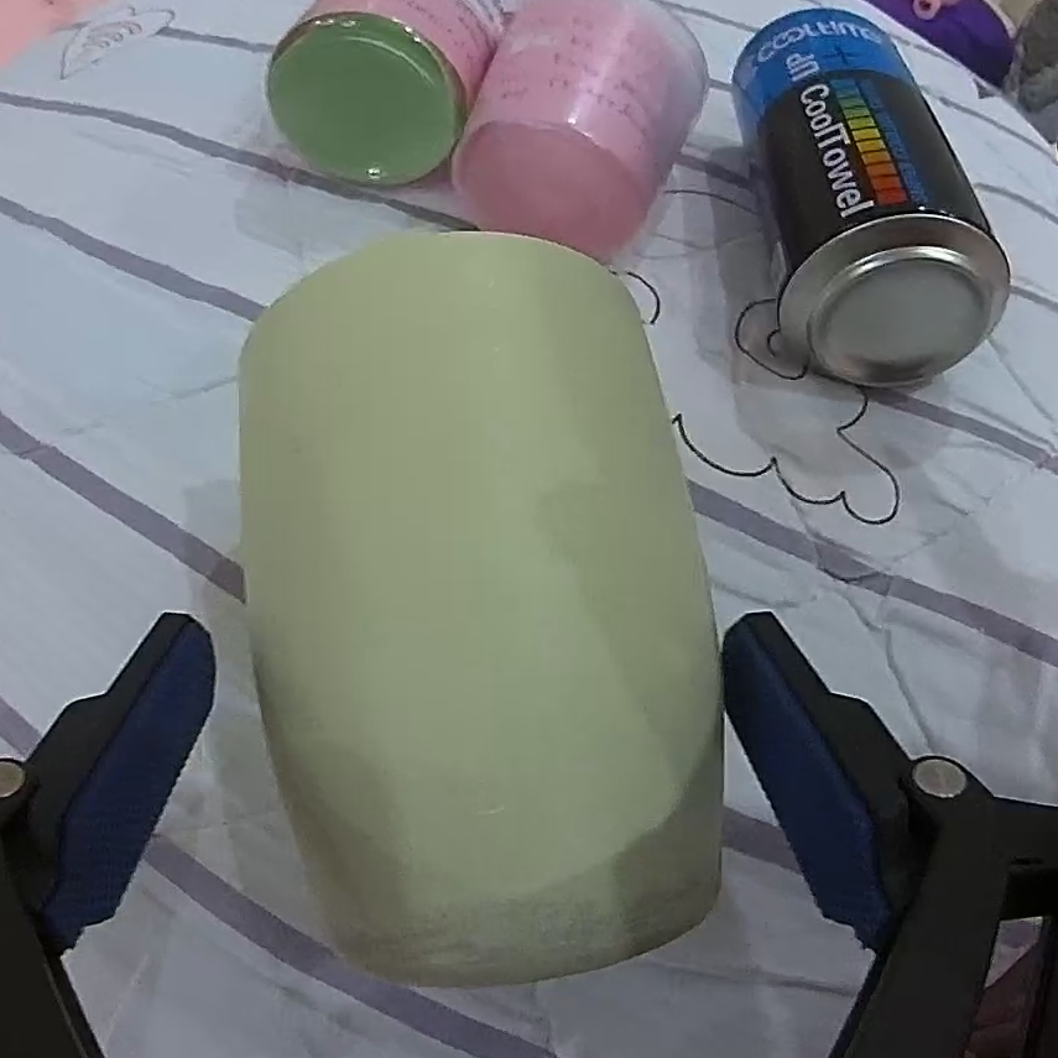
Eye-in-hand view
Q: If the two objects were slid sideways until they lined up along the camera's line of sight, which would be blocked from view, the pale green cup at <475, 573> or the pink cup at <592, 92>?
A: The pink cup
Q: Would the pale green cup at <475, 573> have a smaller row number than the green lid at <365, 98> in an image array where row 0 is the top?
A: No
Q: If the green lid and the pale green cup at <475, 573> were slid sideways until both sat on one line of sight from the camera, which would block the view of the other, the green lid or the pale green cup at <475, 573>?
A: The pale green cup
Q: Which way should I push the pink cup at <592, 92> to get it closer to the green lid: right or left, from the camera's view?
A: Left
